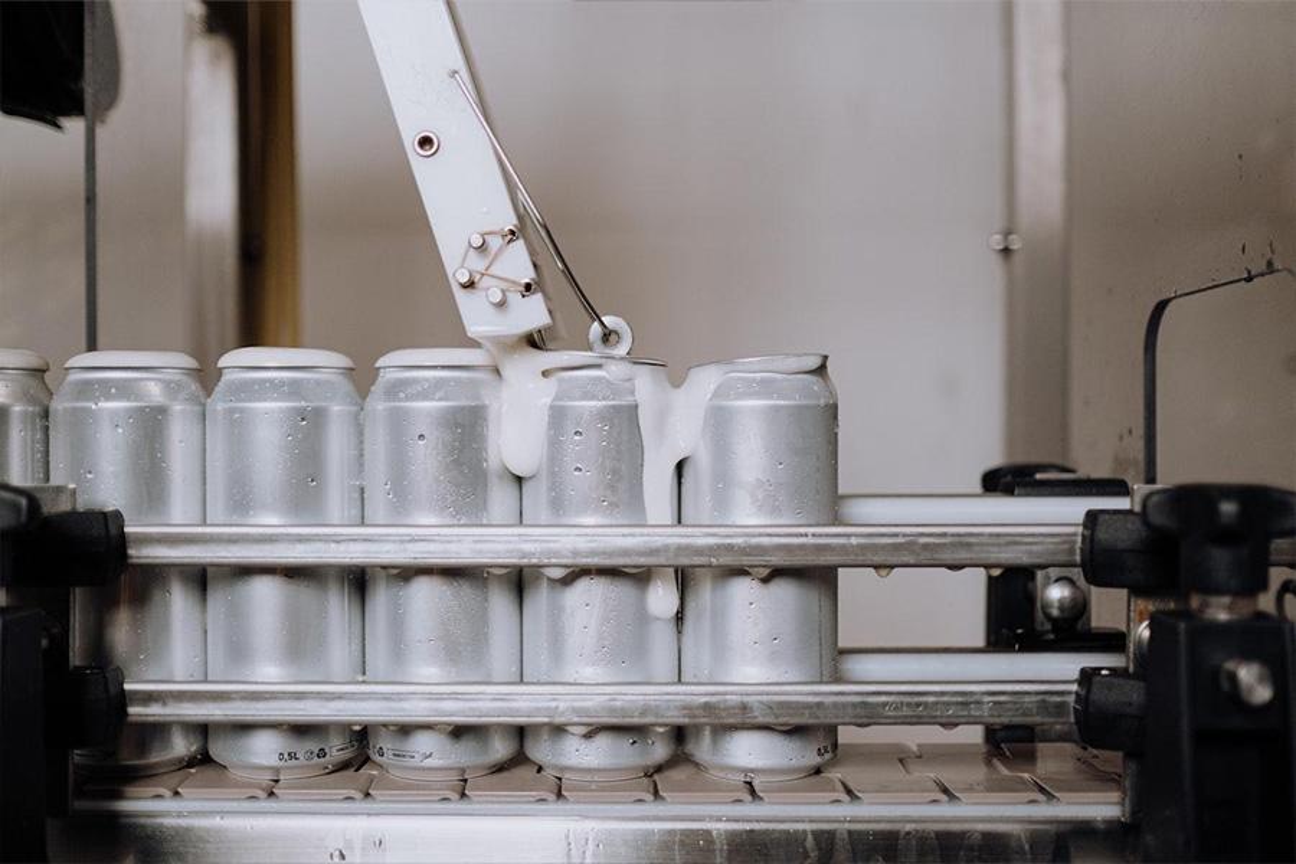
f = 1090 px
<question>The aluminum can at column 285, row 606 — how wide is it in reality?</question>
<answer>6.5 centimeters.</answer>
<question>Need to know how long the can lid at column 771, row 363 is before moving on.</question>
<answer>5.5 centimeters.</answer>
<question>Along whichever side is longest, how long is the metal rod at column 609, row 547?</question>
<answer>36.5 centimeters.</answer>
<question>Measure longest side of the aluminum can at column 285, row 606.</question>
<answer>17.1 centimeters.</answer>
